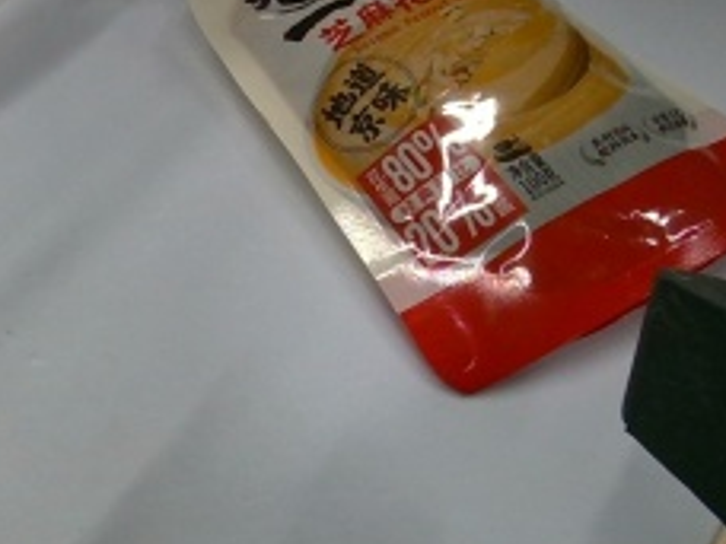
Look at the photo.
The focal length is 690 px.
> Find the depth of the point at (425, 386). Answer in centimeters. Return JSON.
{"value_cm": 14.3}
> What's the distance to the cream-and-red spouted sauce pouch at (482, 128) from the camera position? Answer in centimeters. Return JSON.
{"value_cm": 15.6}
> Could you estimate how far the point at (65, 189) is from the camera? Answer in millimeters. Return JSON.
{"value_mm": 164}
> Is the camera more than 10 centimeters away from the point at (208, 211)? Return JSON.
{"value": true}
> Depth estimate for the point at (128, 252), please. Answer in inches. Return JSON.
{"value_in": 6.1}
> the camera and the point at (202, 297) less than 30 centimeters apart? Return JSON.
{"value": true}
